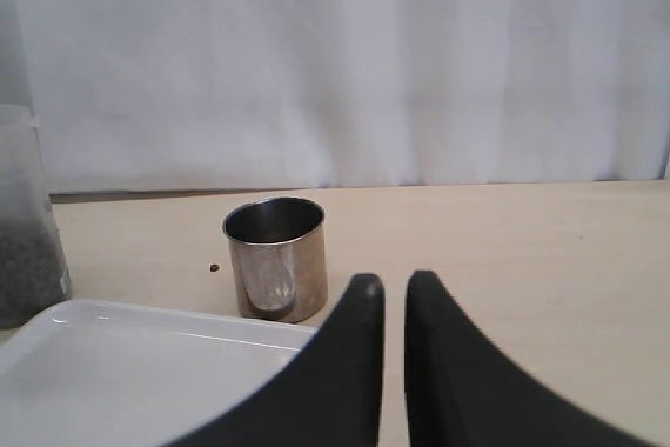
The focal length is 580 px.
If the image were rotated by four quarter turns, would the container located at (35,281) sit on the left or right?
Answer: left
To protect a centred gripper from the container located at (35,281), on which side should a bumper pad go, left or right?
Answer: left
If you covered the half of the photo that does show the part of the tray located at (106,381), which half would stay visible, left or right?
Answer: right
